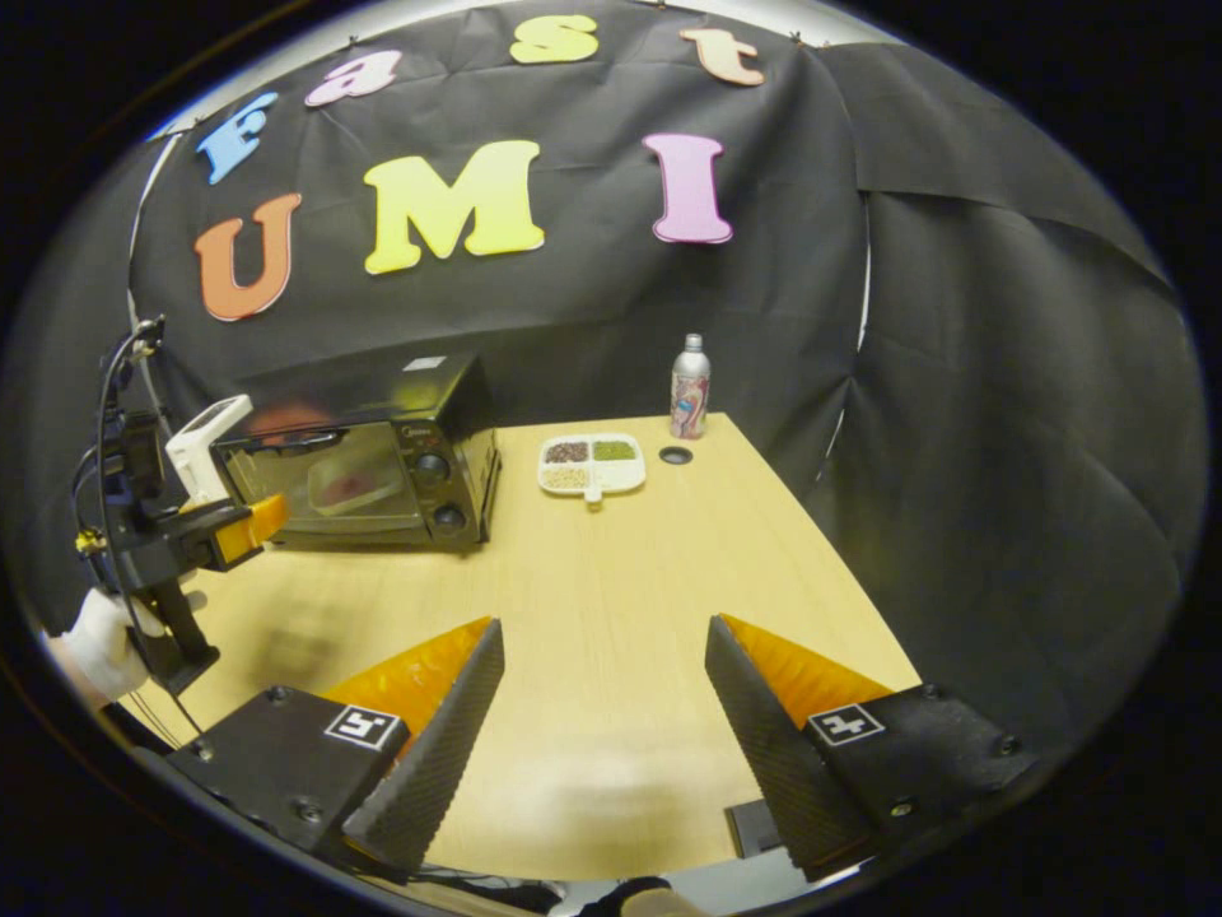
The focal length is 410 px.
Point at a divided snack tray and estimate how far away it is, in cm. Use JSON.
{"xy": [591, 462], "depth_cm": 61.0}
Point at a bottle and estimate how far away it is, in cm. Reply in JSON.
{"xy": [688, 409], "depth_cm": 65.7}
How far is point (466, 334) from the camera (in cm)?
71.7
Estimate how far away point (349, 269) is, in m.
0.581
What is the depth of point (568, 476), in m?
0.579
